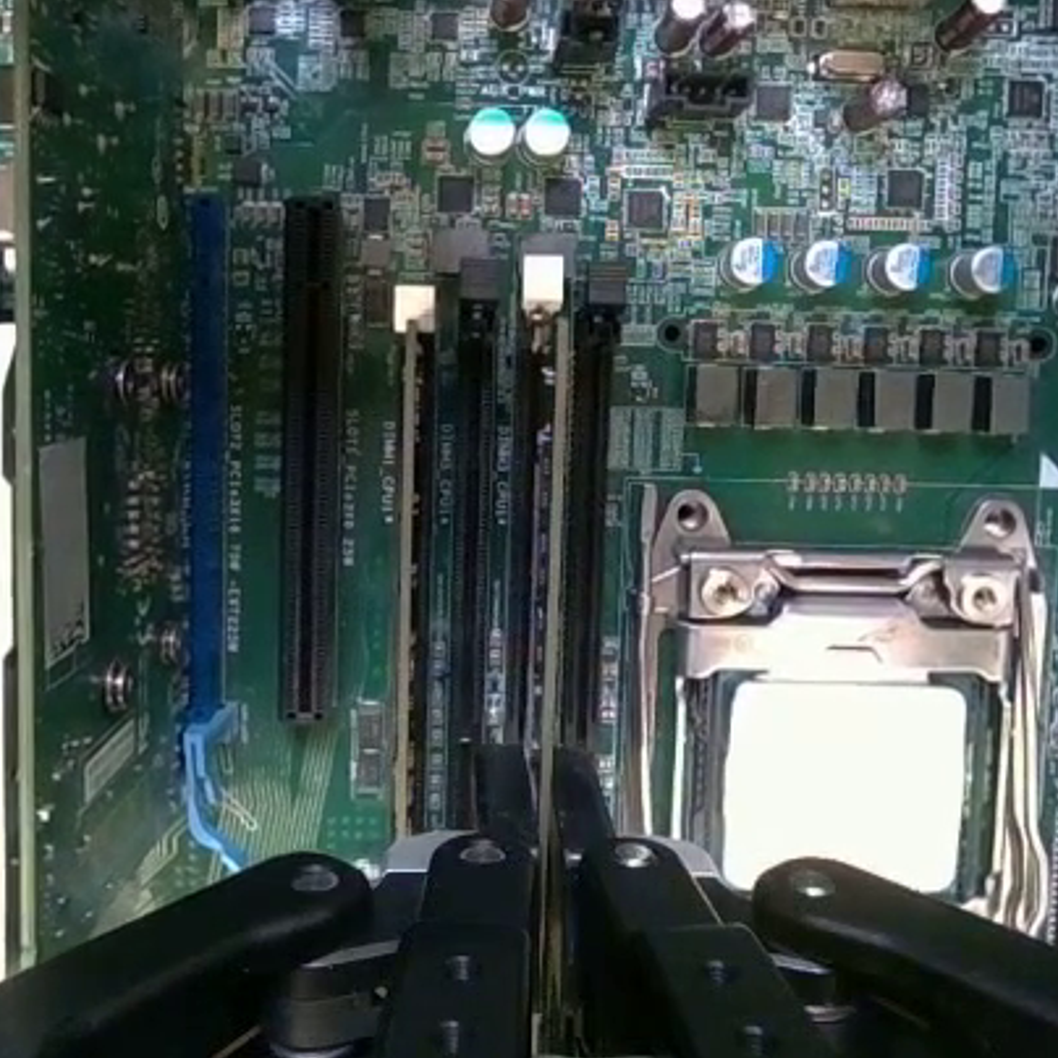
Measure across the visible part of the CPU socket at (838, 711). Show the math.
Real span ≈ 7.3 cm
Edge pixels: (636, 706), (1039, 716)
Span in pixels = √((1039 − 636)² + (716 − 706)²) = 403 px
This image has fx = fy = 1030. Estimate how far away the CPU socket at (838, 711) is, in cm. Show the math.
Distance from the camera = focal length × real span ÷ span in pixels = 1030 × 7.3 ÷ 403 = 18.7 cm
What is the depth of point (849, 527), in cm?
18.5
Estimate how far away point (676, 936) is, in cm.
9.0
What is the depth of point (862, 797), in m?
0.18
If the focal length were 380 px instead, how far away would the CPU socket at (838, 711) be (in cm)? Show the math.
Distance from the camera = focal length × real span ÷ span in pixels = 380 × 7.3 ÷ 403 = 6.9 cm
